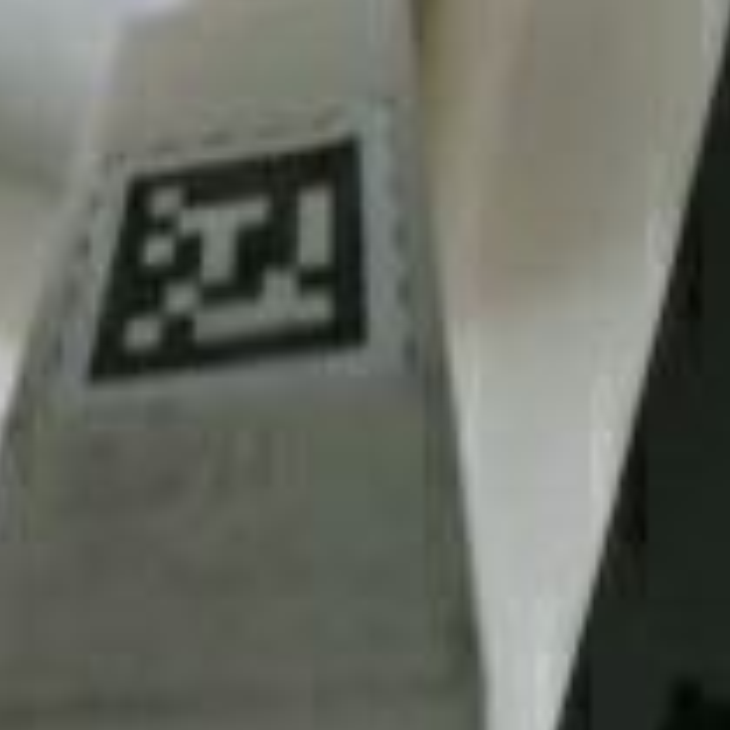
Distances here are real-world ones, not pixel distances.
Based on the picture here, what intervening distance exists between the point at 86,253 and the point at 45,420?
15 millimetres

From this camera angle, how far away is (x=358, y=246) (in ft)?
0.278

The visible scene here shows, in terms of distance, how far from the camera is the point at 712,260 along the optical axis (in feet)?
0.547

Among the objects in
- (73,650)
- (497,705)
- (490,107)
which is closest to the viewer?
(73,650)

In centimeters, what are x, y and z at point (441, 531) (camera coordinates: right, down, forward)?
(0.4, 0.5, 6.6)

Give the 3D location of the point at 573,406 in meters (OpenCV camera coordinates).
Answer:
(0.025, 0.003, 0.139)

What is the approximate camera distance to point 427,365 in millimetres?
76

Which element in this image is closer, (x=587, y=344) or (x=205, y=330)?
(x=205, y=330)

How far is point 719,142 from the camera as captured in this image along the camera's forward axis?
16.1cm

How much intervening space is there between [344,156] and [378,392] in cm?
2.1

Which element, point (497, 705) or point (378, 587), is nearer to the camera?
point (378, 587)

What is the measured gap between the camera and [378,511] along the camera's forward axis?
6.8 centimetres

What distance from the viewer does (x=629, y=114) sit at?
0.128m

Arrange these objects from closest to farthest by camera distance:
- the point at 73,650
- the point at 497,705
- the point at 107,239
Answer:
the point at 73,650 → the point at 107,239 → the point at 497,705

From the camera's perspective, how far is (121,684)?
6.1 centimetres

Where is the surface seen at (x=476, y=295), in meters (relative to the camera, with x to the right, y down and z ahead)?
(0.013, -0.005, 0.133)

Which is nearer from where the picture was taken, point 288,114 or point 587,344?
point 288,114

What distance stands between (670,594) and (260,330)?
0.391 ft

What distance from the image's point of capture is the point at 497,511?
5.60 inches

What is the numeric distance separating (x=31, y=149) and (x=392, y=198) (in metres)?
0.078

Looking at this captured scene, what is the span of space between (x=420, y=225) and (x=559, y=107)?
0.150 feet

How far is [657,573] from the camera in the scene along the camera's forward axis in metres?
0.182
